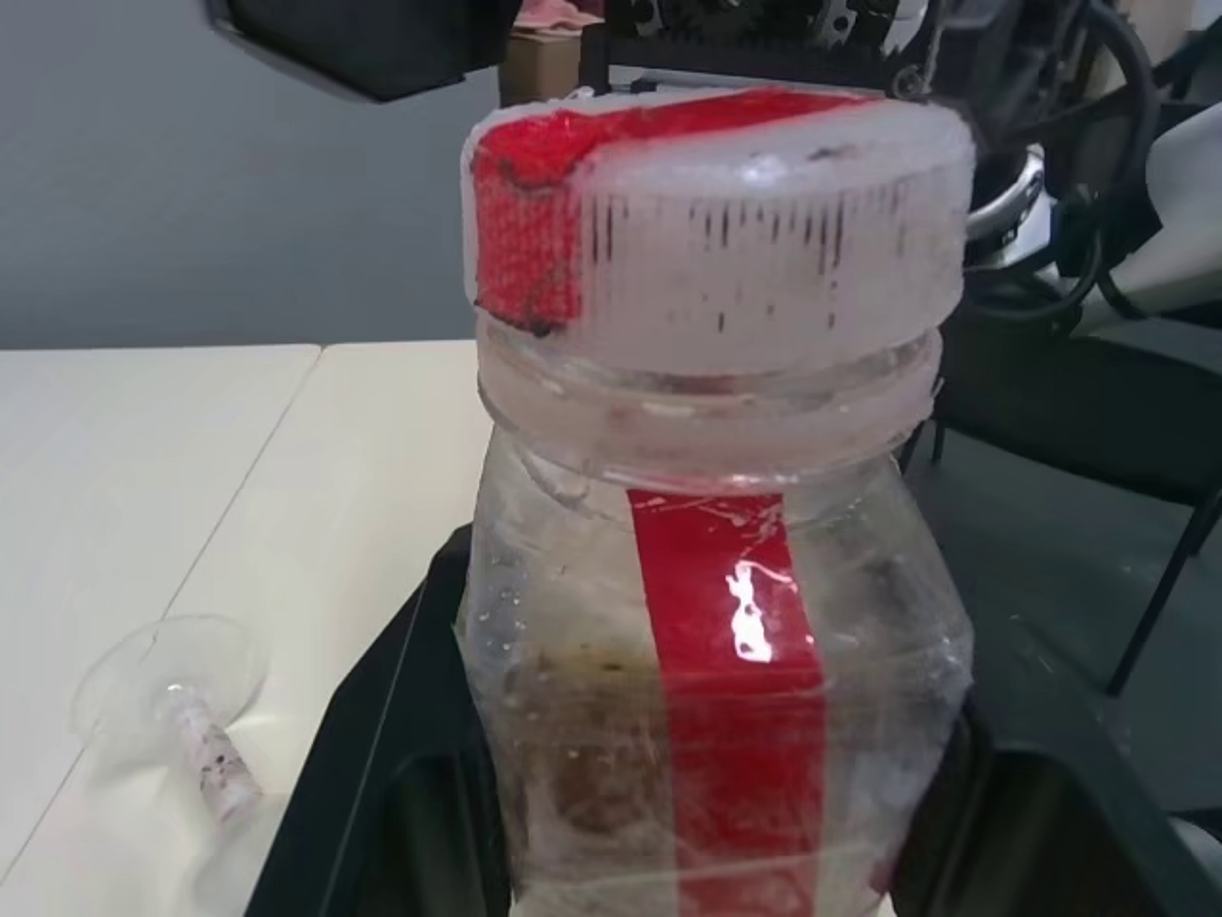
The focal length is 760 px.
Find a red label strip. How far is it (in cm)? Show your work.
Position in the image: (739, 663)
Edges: (667, 709), (822, 690)
Size in pixels = sqrt((822 - 667)^2 + (709 - 690)^2) = 156 px
True size: about 1.2 cm
Distance = focal length * true size / size in pixels = 760 * 1.2 / 156 = 5.8 cm
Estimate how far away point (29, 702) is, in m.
0.324
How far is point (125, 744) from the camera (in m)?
0.308
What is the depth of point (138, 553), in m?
0.409
